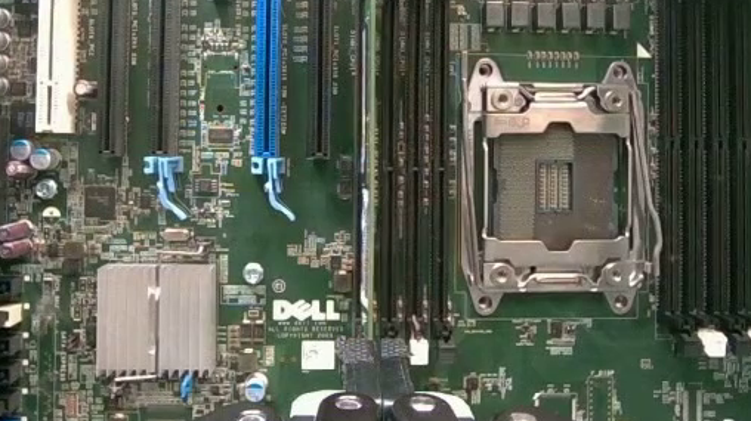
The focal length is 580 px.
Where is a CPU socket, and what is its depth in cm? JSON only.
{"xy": [555, 161], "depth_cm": 23.5}
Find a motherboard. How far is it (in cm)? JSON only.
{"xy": [367, 84], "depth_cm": 21.2}
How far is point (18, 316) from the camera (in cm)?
22.7
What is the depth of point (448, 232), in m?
0.23
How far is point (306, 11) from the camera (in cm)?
23.6
